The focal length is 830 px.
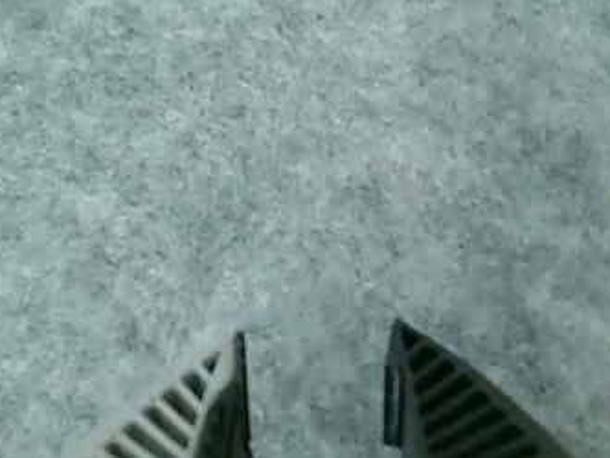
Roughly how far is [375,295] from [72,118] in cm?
7.9

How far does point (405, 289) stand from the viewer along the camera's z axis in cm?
19.5

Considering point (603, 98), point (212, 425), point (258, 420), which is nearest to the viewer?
point (212, 425)

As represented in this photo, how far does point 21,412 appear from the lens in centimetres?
17.4

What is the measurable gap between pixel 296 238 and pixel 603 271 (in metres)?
0.08

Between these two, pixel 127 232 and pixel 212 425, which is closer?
pixel 212 425

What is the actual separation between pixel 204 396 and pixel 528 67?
139 mm

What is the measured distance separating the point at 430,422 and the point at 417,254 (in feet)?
0.29

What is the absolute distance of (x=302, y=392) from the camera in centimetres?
18.5

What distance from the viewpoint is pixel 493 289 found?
19.9cm

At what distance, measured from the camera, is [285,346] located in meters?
0.19

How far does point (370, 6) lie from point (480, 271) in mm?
72

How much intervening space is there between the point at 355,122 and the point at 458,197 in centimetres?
3.1

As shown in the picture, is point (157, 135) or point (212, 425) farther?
point (157, 135)

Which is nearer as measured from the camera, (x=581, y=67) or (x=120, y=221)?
(x=120, y=221)

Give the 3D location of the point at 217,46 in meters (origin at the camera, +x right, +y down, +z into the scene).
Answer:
(-0.021, -0.043, 0.199)

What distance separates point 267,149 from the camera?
19.6cm

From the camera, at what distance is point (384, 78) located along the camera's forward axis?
206 mm

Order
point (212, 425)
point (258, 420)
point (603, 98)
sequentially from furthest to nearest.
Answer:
point (603, 98), point (258, 420), point (212, 425)

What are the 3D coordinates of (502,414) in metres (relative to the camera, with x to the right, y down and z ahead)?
(0.026, 0.025, 0.109)

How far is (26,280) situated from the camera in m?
0.18

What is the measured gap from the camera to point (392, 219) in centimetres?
19.8

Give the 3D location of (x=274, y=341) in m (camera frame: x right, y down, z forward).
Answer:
(-0.007, 0.025, 0.186)
